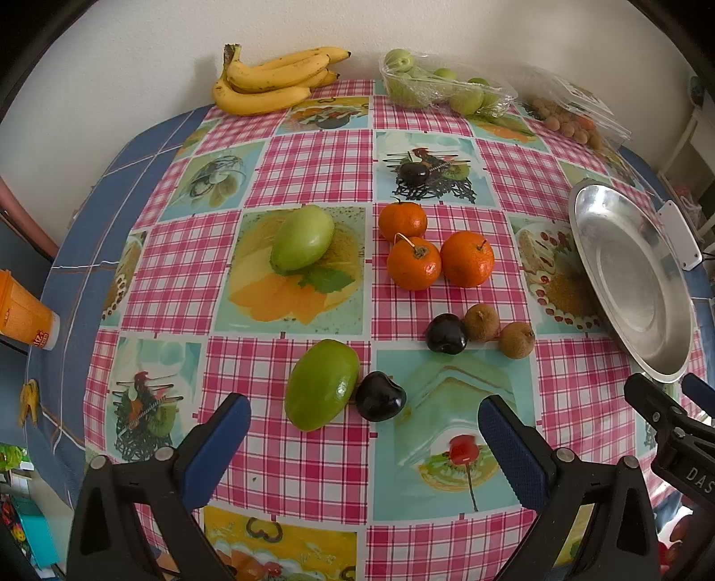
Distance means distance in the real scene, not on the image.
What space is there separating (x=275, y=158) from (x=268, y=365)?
0.725ft

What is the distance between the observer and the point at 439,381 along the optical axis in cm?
16.8

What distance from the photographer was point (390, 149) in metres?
0.251

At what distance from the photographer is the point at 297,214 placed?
0.179 m

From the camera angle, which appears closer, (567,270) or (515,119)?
(567,270)

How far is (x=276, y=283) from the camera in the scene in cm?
19.8

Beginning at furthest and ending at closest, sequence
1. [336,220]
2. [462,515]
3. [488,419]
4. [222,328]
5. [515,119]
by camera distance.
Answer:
1. [515,119]
2. [336,220]
3. [222,328]
4. [462,515]
5. [488,419]

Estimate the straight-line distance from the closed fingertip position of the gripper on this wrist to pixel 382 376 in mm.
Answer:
26

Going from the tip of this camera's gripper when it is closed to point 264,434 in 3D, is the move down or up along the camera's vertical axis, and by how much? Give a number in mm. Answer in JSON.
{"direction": "down", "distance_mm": 42}

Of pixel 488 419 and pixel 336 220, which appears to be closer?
pixel 488 419

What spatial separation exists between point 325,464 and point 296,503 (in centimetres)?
3.4

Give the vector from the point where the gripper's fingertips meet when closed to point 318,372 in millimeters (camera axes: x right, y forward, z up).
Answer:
(-23, 12, 4)

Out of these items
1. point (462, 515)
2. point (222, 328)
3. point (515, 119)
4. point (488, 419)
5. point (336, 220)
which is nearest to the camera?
point (488, 419)

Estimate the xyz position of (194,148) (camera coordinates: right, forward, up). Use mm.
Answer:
(-240, 284, 238)

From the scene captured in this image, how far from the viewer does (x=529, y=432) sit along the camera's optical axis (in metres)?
0.072

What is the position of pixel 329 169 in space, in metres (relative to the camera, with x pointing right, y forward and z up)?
(-0.033, 0.242, 0.143)

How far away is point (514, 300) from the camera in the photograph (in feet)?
0.613

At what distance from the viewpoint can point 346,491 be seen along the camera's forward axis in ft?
0.471

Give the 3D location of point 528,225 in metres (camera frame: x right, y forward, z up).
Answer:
(0.154, 0.212, 0.082)

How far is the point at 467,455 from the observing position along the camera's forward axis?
0.148 m

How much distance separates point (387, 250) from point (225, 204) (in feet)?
0.553

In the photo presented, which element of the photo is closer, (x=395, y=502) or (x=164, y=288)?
(x=395, y=502)

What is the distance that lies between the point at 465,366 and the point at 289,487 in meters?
0.139

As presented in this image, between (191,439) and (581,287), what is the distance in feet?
0.937

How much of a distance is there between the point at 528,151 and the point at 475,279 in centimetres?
24.3

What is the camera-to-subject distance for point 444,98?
10.06 inches

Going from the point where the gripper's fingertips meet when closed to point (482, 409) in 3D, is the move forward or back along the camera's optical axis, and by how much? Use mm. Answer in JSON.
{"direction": "back", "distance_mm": 32}
